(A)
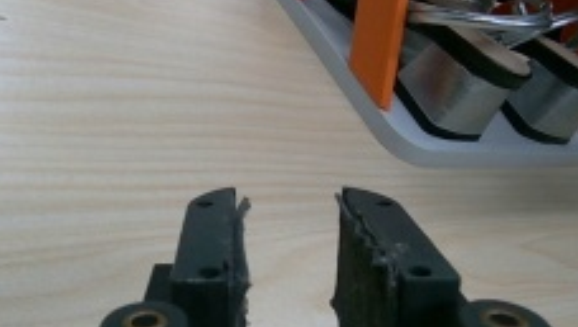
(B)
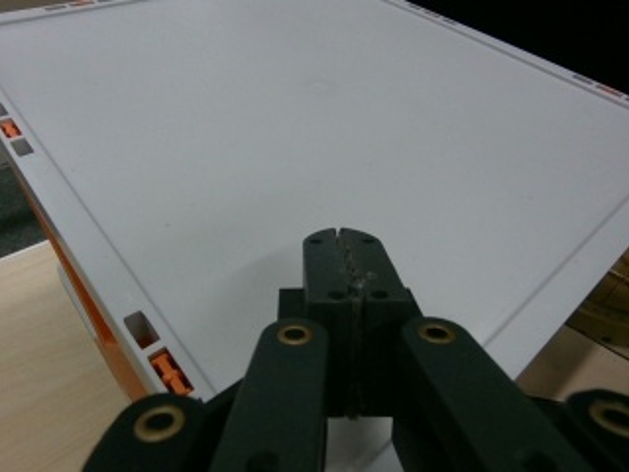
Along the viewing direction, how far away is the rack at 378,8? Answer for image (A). About 31.0 centimetres.
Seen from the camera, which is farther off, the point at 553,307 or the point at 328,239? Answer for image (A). The point at 553,307 is deeper.
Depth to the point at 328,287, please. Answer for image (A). It's 21.2 centimetres away.
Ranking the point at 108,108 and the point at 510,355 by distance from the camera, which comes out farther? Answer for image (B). The point at 108,108 is more distant.
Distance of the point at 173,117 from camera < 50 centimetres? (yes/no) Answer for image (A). Yes.
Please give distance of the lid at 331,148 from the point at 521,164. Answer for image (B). Looks like 7.3 centimetres.
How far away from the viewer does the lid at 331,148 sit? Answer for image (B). Roughly 15.8 centimetres from the viewpoint.
